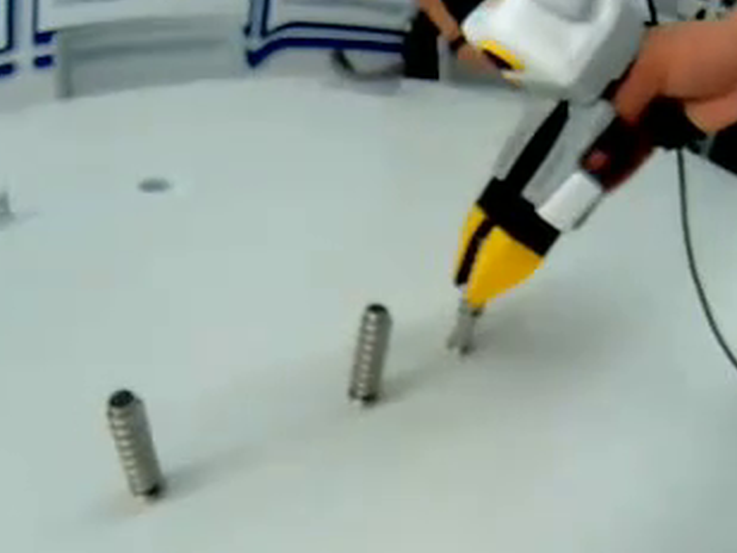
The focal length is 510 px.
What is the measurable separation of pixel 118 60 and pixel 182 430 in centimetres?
94.5

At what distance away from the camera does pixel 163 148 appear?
585 mm

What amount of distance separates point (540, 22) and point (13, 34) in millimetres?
2095

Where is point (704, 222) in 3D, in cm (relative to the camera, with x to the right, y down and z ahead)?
(54.3, -10.4, 69.4)

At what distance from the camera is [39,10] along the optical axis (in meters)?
1.467

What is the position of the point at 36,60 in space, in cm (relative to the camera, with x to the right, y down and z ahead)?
(-131.0, -90.0, 157.3)

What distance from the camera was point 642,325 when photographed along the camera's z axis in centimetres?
37.7

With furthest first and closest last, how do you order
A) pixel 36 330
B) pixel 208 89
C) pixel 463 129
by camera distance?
pixel 208 89 > pixel 463 129 > pixel 36 330

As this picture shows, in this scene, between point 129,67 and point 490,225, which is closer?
point 490,225

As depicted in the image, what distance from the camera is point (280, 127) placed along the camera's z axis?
0.717 meters

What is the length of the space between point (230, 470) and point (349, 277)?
188 mm

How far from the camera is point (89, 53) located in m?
0.846

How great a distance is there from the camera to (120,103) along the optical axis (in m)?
0.802

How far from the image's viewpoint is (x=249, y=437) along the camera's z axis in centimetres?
23.4

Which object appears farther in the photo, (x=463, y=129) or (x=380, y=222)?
(x=463, y=129)

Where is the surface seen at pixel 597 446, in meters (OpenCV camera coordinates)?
(0.130, 0.094, 0.254)

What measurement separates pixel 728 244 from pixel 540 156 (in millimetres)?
571

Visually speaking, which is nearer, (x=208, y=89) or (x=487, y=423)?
(x=487, y=423)

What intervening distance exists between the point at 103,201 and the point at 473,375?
14.80 inches

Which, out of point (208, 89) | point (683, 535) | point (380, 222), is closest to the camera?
point (683, 535)

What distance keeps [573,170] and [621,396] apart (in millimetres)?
159

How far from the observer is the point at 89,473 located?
198mm

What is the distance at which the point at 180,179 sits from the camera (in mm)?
503
